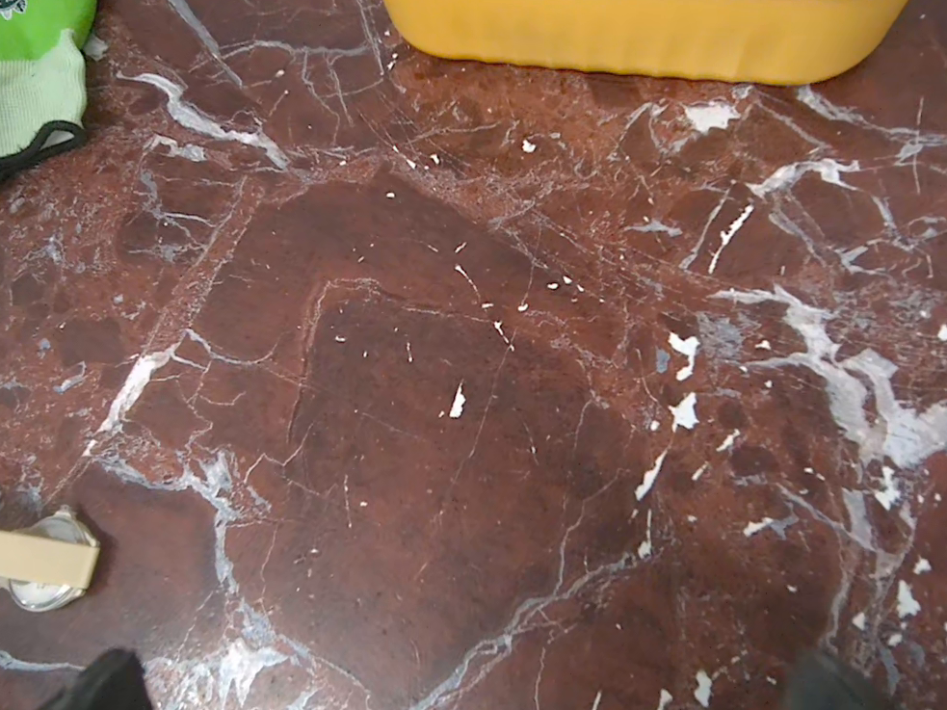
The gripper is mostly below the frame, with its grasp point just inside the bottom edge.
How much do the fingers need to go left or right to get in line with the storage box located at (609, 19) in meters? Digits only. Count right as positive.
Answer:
0.056
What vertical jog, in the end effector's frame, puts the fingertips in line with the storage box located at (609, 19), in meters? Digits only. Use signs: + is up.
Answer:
0.068
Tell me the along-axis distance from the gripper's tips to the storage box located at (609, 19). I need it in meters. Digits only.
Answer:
0.216
